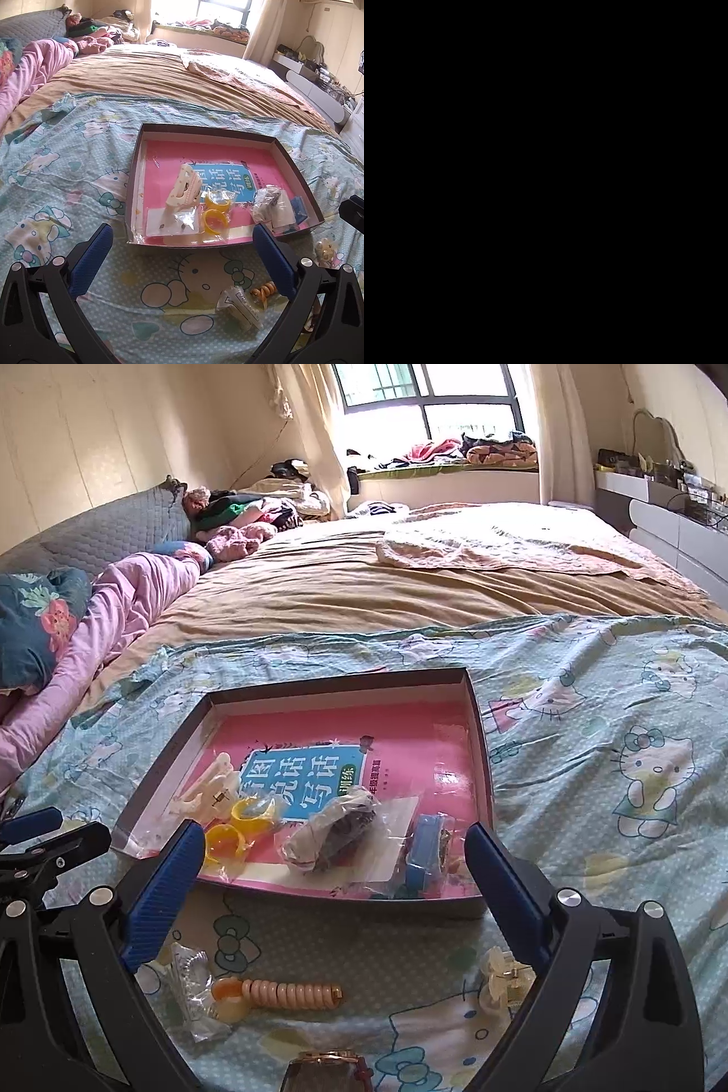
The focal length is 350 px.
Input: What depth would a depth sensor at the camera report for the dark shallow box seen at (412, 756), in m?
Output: 0.296 meters
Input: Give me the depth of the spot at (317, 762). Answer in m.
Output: 0.308 meters
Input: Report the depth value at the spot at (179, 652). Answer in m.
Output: 0.623 meters
